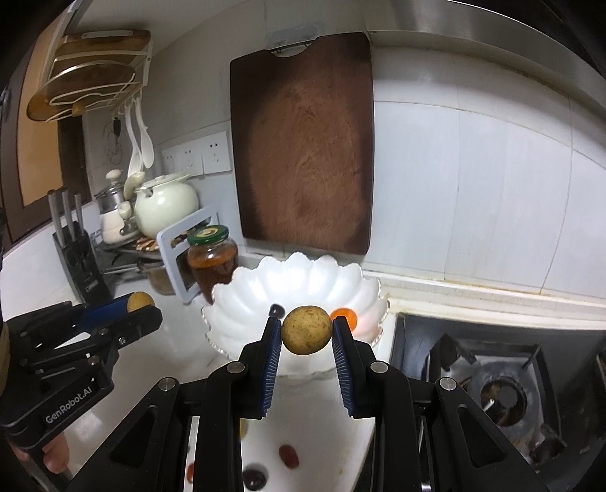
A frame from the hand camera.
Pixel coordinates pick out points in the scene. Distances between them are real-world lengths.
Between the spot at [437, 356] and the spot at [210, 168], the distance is 56.2 cm.
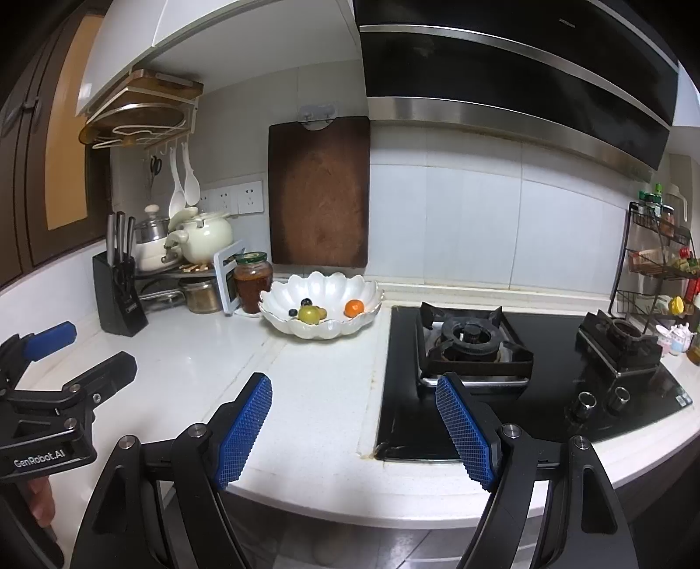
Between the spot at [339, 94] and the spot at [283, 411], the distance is 71.5 cm.
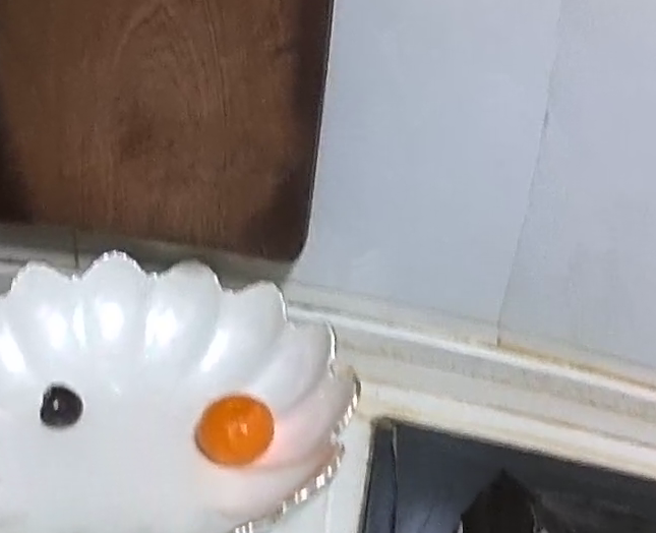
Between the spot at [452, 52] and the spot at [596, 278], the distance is 18.8 cm.
